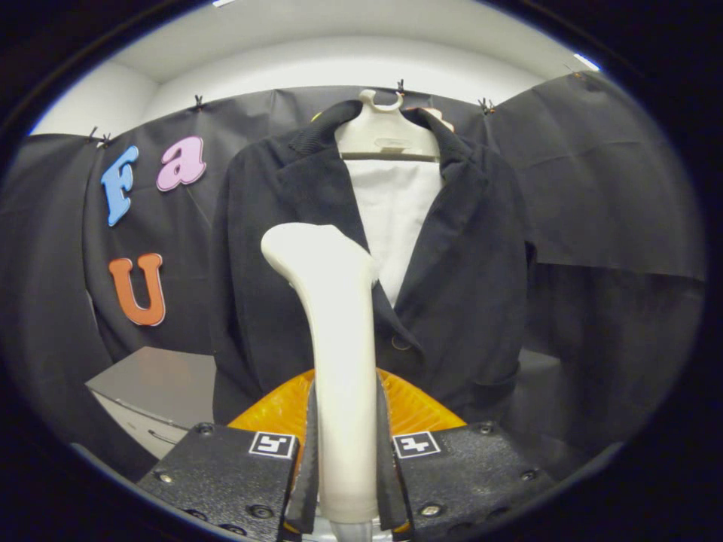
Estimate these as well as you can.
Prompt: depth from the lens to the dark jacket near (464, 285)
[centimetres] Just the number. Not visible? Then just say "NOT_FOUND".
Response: 24.6

